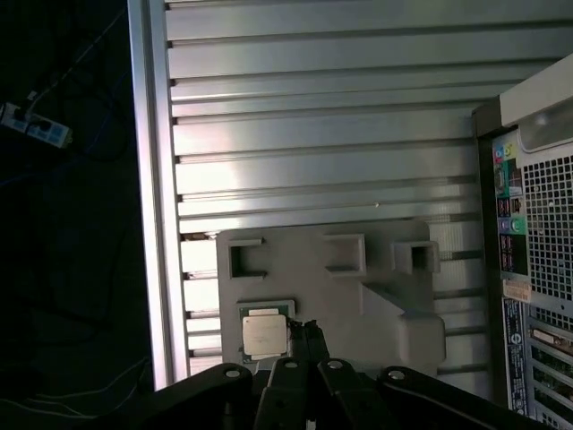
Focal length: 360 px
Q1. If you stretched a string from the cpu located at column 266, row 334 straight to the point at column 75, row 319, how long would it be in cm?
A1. 108.9 cm

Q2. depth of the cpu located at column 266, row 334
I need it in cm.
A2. 34.0 cm

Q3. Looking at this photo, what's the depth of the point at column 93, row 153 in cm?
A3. 117.3 cm

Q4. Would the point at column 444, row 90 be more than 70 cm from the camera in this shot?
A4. no

